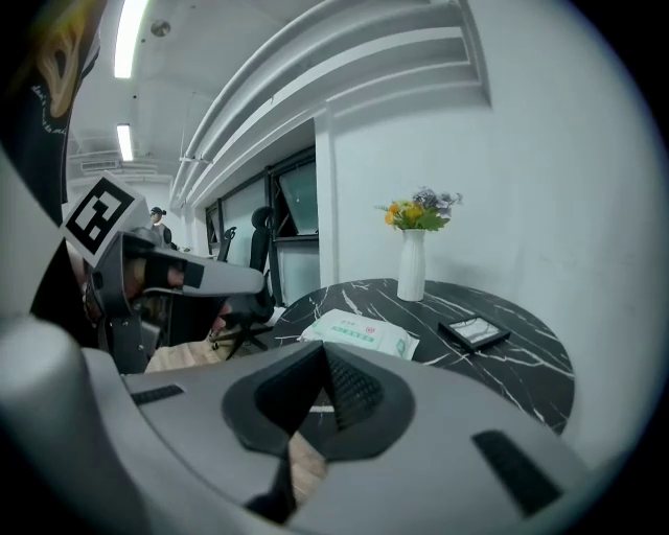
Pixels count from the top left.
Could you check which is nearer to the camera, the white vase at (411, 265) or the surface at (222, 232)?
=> the white vase at (411, 265)
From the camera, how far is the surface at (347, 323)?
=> approx. 0.30 m
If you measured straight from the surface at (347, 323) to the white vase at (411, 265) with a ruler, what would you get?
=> approx. 0.32 m
